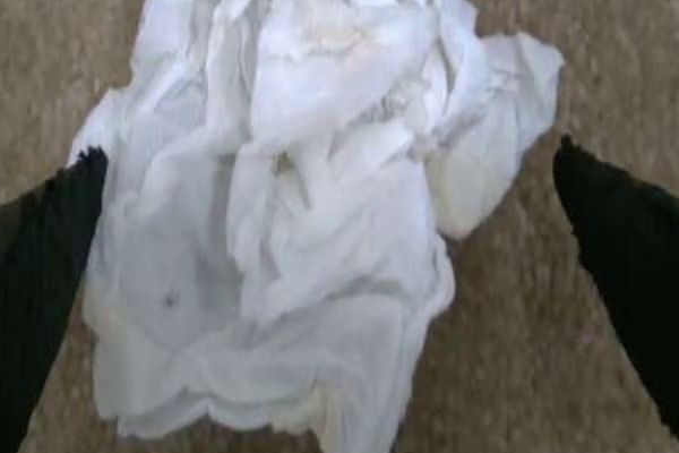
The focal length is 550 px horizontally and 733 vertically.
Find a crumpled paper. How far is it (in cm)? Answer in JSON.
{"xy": [290, 137], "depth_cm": 11.2}
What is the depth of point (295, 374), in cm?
10.3
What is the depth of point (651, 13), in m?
0.135
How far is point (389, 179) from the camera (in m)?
0.109
